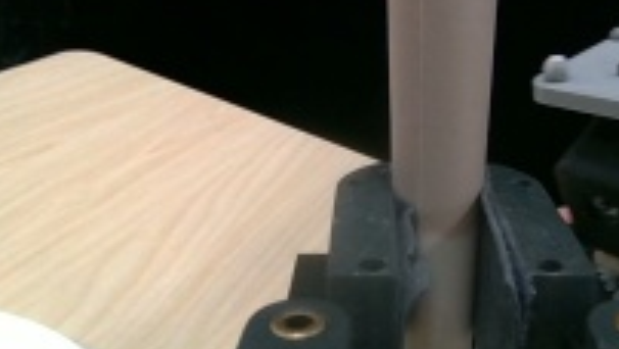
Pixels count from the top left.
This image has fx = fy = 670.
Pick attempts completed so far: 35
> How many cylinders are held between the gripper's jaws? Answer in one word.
One
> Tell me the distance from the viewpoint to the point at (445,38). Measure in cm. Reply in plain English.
Somewhere near 8.1 cm.
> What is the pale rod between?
The dark gripper jaws
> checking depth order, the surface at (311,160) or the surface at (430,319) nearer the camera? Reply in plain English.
It's the surface at (430,319).
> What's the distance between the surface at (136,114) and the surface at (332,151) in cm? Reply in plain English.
Around 15.5 cm, point to point.
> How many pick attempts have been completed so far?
So far, 35 pick attempts have been completed.
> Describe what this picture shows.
A dark gripper holds a smooth, pale brownish cylinder upright near a light wood-grain tabletop, against a black background.
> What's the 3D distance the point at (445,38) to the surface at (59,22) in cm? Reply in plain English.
Approximately 122.9 cm.
